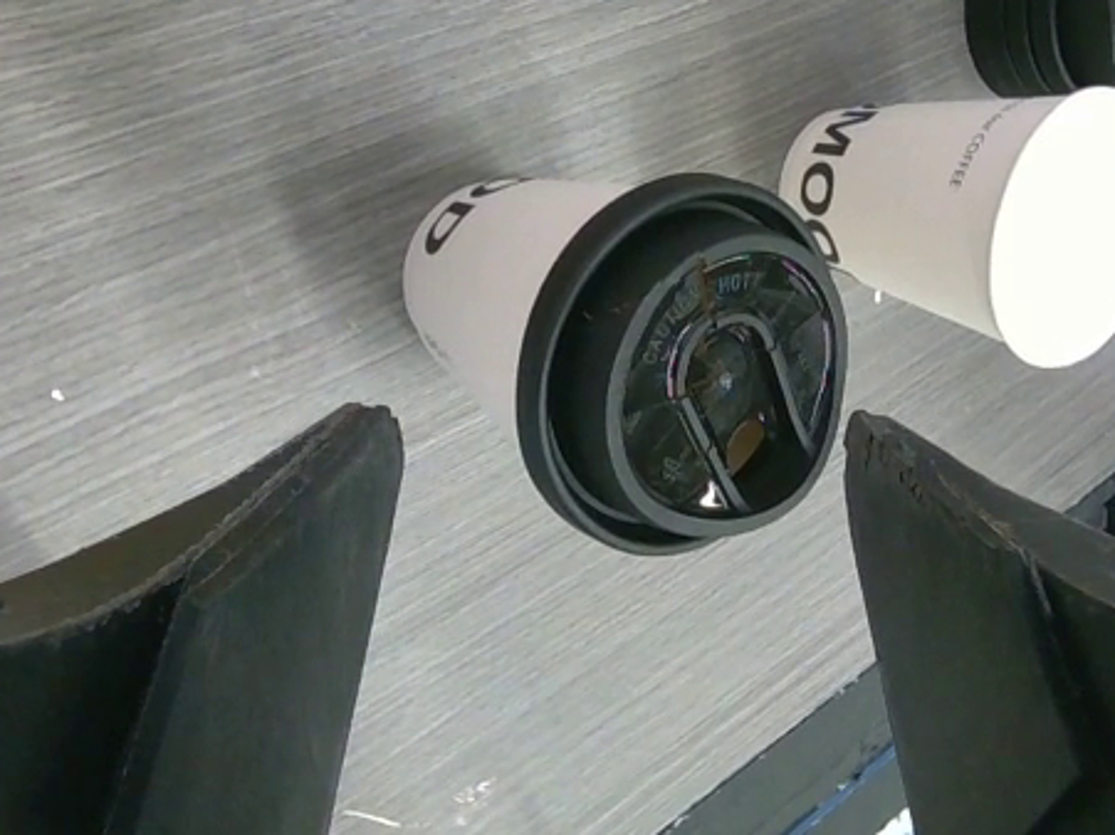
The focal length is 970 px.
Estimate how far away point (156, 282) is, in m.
0.258
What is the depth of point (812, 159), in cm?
35.7
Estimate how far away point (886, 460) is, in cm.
12.6
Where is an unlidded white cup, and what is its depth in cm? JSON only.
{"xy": [1009, 216], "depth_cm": 27.8}
